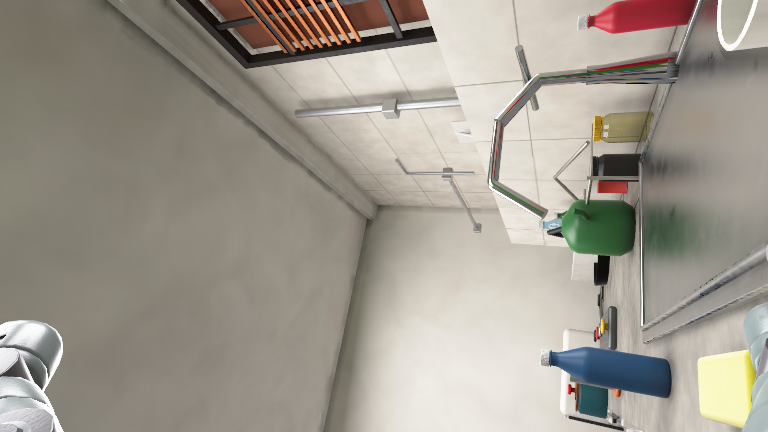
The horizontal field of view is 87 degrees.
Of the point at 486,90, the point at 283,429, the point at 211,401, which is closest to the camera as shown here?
the point at 486,90

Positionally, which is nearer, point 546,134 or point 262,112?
point 546,134

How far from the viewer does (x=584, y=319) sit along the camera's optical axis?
8.722 feet

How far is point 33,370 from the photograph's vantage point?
98 millimetres

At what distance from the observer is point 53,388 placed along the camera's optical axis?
4.658 ft

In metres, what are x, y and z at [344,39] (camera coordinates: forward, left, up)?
(1.673, 0.164, 0.731)

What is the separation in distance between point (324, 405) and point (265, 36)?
257.5 centimetres

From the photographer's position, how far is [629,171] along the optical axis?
1112mm

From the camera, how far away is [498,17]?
0.859 m

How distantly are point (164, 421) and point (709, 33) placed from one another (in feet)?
7.393

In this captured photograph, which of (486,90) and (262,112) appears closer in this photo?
(486,90)

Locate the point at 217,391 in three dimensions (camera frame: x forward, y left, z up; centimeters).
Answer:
(209.8, 86.5, -91.2)

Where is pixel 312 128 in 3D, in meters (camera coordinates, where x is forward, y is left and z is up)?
(2.456, 0.435, 0.532)

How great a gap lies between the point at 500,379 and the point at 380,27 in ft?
7.589

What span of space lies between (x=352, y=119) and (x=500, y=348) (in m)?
1.832

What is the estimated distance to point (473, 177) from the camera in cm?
269.2

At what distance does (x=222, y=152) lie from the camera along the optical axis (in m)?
2.062

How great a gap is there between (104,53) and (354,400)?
2.652 meters

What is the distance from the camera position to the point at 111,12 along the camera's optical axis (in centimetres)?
154.3

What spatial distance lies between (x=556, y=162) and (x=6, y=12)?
183.2cm

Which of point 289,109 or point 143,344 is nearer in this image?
point 143,344

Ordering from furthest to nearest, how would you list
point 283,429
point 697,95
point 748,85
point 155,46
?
point 283,429 → point 155,46 → point 697,95 → point 748,85

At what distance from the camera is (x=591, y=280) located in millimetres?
2487
